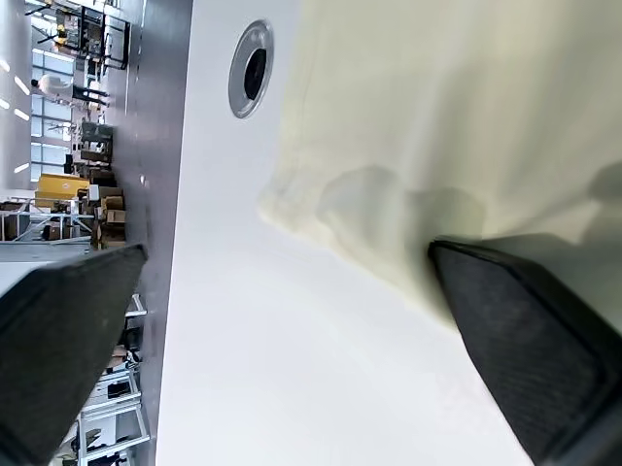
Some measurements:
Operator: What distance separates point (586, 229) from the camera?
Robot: 6.6 cm
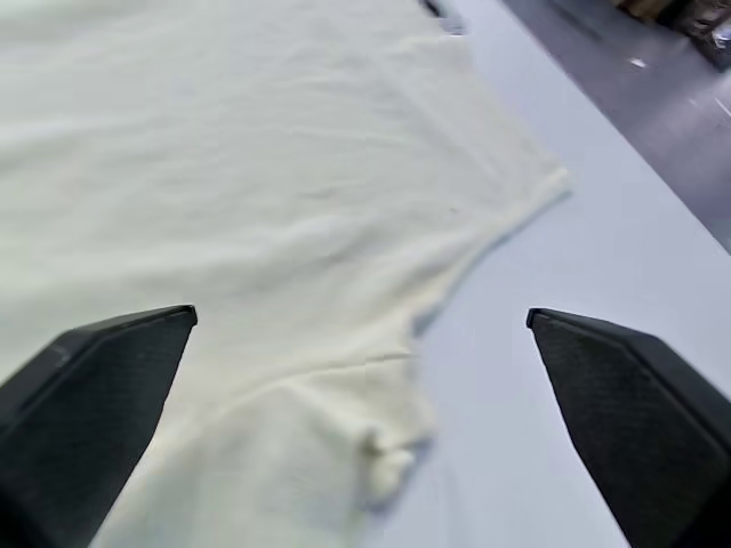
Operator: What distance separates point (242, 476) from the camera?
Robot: 10.9 cm
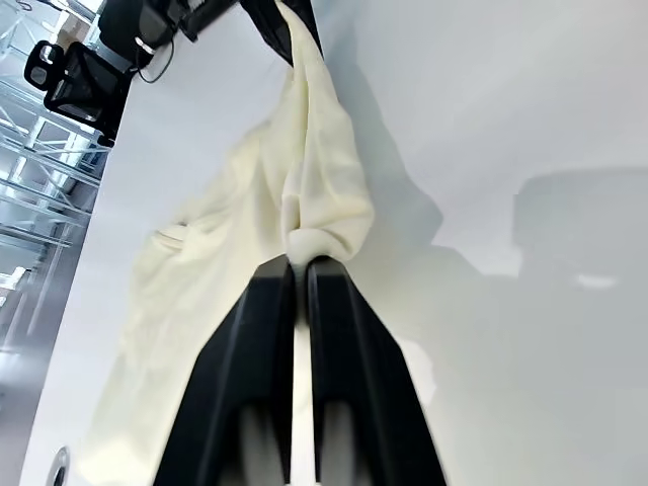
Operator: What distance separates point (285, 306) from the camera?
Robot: 7.0 cm
